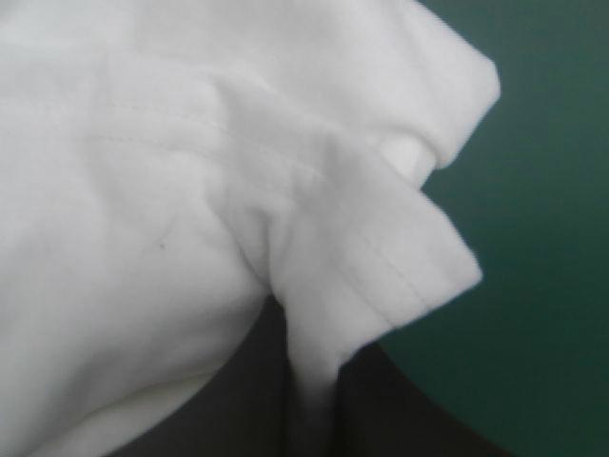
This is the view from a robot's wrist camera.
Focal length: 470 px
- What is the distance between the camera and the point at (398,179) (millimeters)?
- I'd estimate 105 millimeters.
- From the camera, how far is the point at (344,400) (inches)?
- Approximately 3.0 inches.
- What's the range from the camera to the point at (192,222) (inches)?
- Somewhere near 4.5 inches.
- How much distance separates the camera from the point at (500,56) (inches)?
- Its depth is about 5.7 inches.
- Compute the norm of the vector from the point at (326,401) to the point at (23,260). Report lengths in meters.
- approx 0.075 meters
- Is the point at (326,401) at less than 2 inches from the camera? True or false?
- false
